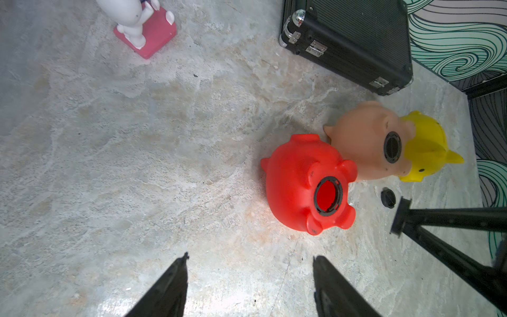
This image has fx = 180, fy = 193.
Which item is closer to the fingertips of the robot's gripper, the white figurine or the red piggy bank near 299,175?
the red piggy bank
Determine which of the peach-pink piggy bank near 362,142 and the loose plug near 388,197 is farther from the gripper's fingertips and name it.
the loose plug
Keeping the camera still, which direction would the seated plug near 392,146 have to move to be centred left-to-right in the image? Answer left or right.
left
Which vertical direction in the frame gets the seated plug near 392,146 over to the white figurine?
up
